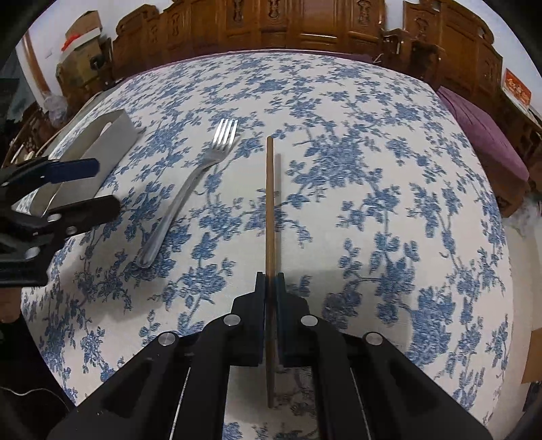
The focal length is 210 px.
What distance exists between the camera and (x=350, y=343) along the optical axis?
0.070 meters

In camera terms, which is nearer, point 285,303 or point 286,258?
point 285,303

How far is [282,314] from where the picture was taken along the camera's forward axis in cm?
8.4

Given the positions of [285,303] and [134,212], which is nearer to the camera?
[285,303]

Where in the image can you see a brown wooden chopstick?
(270, 203)

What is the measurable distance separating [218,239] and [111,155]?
0.723ft

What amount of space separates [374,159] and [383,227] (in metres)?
0.083

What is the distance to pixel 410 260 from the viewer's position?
0.135m

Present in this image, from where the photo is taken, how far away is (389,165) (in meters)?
0.186

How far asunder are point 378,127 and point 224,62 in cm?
45.4

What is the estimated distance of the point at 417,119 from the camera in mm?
233

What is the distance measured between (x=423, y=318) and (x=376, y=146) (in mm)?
183

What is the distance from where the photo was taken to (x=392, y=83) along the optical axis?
1.017ft

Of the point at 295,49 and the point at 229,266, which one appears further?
the point at 295,49

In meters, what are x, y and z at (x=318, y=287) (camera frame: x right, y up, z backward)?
(0.033, -0.040, -0.135)

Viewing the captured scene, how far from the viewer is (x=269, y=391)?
0.102 meters

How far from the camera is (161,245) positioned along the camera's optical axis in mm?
161

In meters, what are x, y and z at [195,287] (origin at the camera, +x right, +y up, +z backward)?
(-0.054, -0.043, -0.142)
